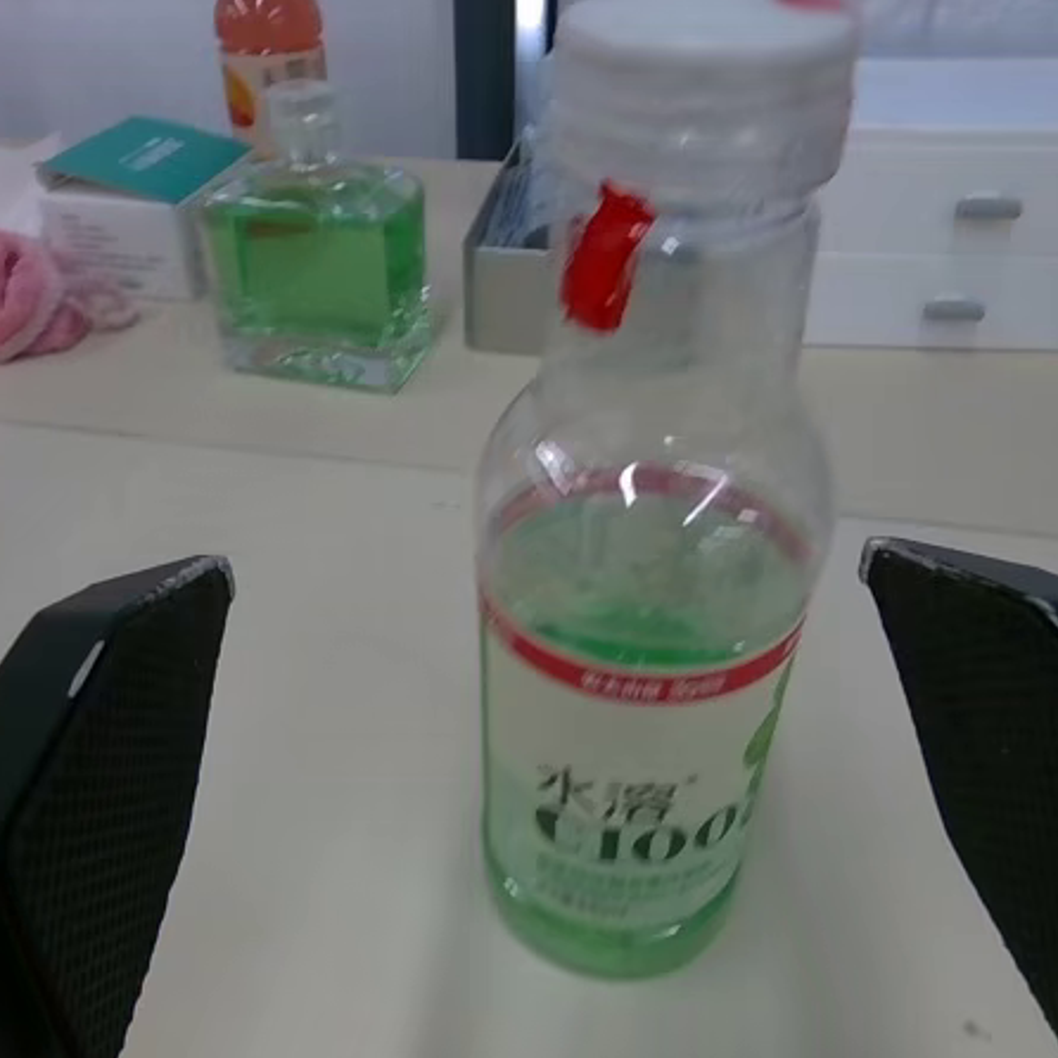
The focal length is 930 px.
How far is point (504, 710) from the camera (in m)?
0.182
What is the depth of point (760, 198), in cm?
11.4
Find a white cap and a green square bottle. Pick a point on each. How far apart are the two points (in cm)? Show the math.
White cap: pixel (693, 96), depth ≈ 10.7 cm
Green square bottle: pixel (314, 231), depth ≈ 40.6 cm
Gap across the image ≈ 11.7 cm
Depth gap = 40.6 - 10.7 = 29.9 cm
Straight-line distance = √(gap across the image² + depth gap²) = √(11.7² + 29.9²) = 32.1 cm
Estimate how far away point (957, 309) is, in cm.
43.2
